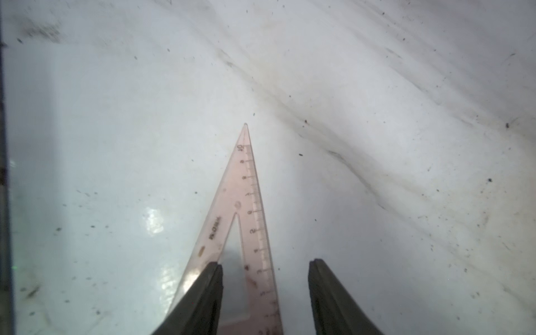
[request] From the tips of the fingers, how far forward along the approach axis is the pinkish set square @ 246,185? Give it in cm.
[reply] 3.7 cm.
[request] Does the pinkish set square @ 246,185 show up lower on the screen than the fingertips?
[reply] No.
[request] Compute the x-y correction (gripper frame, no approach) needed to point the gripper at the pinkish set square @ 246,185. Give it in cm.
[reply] Left 1.3 cm, up 2.4 cm.
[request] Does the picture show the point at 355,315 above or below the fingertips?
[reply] Below.
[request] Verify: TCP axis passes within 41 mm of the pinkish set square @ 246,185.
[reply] Yes.
